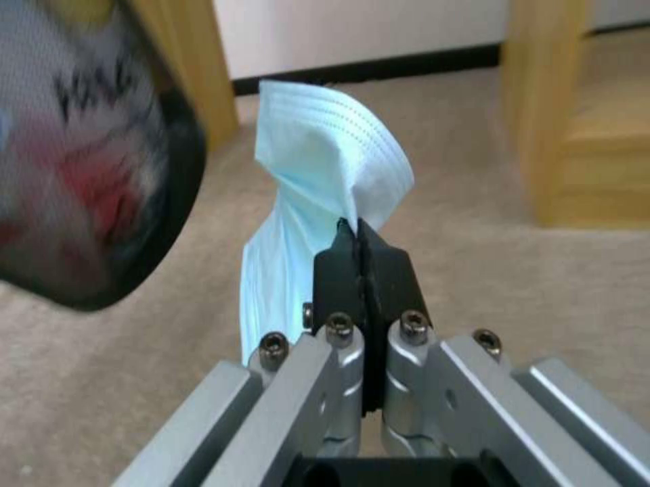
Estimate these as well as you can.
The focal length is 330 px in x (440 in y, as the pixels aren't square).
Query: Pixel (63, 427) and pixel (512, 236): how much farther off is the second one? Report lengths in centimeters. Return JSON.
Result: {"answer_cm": 9.7}
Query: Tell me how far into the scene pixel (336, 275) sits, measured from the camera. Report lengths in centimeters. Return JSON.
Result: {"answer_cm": 11.7}
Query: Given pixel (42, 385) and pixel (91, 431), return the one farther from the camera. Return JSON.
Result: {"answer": "pixel (42, 385)"}
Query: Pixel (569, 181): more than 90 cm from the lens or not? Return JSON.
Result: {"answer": false}
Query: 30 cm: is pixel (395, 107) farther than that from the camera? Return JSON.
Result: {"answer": true}
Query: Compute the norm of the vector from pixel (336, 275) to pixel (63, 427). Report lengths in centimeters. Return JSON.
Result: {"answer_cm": 35.9}
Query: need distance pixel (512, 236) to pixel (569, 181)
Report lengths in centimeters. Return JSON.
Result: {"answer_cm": 8.4}
